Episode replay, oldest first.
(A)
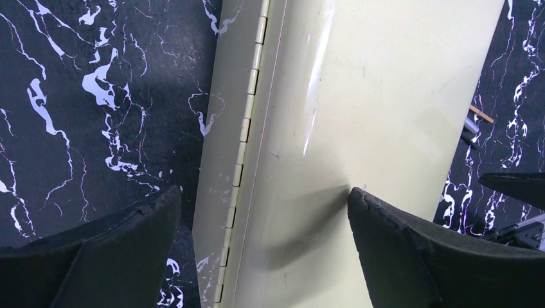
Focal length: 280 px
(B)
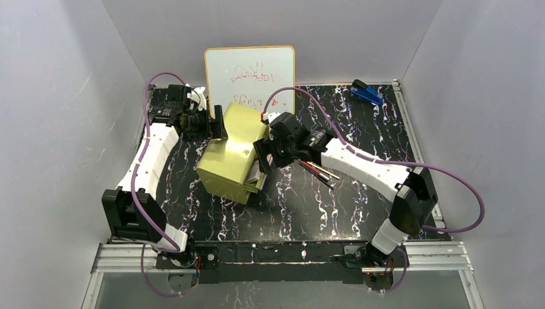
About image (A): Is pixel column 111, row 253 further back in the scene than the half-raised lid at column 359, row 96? No.
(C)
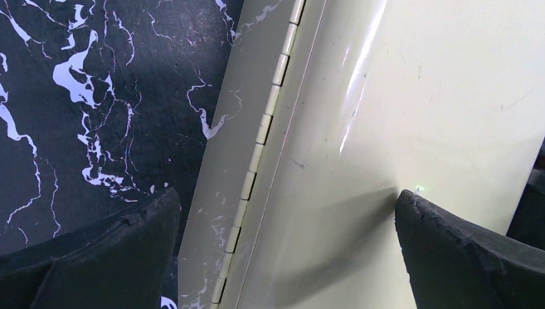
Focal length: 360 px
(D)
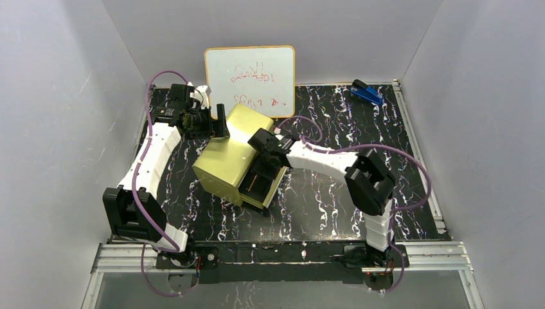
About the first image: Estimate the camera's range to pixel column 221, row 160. 0.191 meters.
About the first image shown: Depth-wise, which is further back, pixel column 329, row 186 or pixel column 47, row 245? Pixel column 329, row 186.
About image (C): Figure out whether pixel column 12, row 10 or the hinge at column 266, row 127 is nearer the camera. The hinge at column 266, row 127.
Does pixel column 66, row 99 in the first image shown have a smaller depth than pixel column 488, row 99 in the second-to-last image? No.
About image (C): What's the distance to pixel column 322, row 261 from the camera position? 0.140 meters.
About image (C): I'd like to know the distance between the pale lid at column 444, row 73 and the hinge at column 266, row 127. 0.075 meters.
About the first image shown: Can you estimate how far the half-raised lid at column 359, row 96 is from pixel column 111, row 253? 0.121 meters.
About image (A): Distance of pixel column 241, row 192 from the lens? 0.148 meters.
